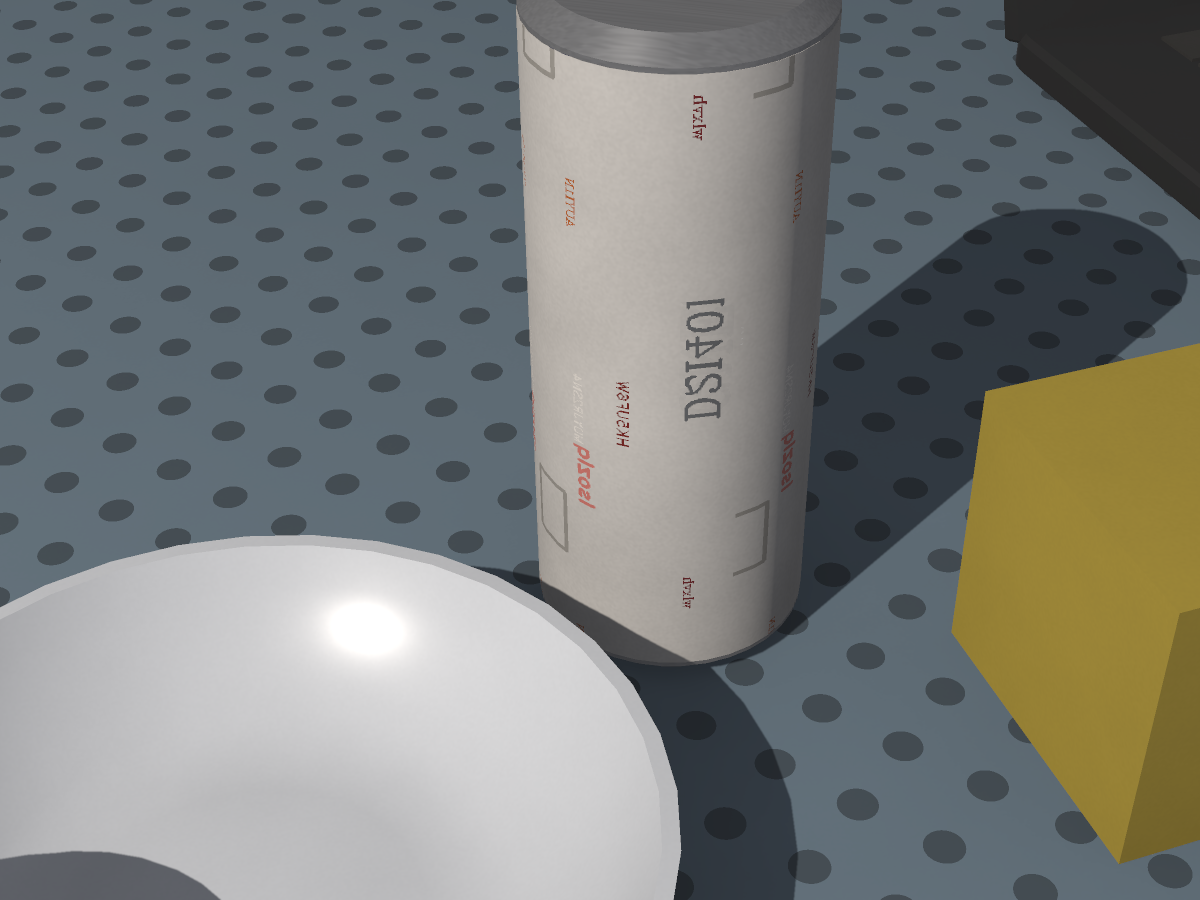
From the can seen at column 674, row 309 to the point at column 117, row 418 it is 18 centimeters.
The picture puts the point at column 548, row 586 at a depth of 37 centimeters.
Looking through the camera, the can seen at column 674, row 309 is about 31 centimeters away.
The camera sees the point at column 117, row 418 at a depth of 43 centimeters.
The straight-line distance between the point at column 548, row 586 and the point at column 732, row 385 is 7 centimeters.
